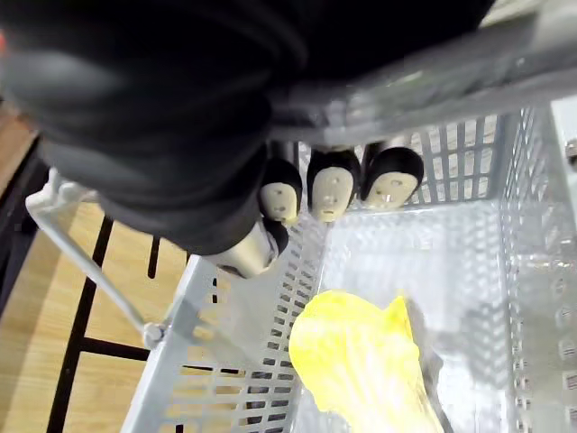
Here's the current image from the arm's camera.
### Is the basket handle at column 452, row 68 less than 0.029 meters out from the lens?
no

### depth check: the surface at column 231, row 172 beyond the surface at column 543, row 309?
no

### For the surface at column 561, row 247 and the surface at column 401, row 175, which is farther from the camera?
the surface at column 561, row 247

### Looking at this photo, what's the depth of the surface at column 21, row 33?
0.04 meters

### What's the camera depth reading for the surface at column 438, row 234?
0.31 meters

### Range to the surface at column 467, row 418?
0.23 meters

